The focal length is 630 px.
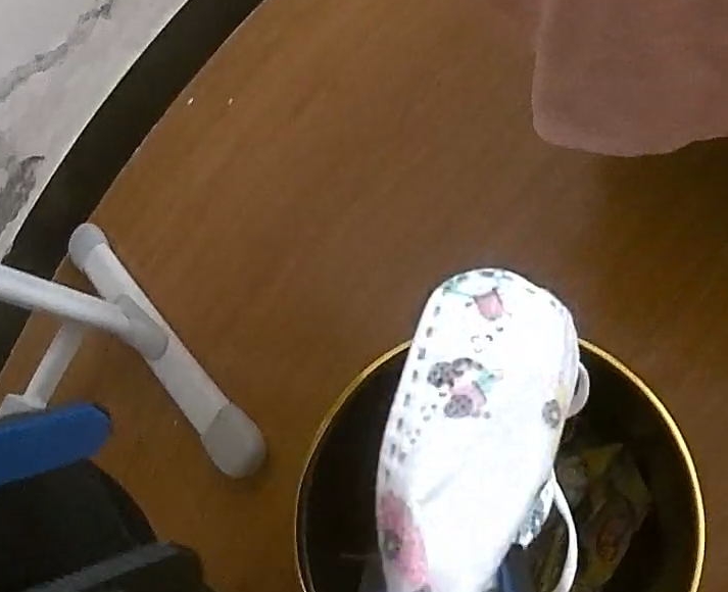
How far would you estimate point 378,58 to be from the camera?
2.629 ft

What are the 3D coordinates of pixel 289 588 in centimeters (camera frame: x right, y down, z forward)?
(-9.0, 31.9, 64.0)

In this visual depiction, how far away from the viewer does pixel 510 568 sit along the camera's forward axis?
102mm

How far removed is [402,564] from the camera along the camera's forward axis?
101 mm

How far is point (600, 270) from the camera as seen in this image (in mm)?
596

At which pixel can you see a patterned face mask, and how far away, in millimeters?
[465, 465], 106 millimeters

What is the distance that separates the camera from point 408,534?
0.336 feet

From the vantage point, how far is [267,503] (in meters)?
0.681

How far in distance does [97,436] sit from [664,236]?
564 mm

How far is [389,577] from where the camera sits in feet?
0.335

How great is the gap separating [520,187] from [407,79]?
225 mm

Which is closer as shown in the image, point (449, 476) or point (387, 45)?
point (449, 476)

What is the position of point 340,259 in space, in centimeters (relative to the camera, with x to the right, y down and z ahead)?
(-2.7, -4.2, 72.9)

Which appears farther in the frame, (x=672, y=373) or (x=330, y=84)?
(x=330, y=84)

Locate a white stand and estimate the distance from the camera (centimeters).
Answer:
(56, 302), 66.4 centimeters

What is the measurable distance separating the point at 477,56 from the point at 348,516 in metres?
0.580

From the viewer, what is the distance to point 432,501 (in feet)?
0.340

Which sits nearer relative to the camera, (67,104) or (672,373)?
(672,373)

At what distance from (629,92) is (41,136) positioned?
831mm
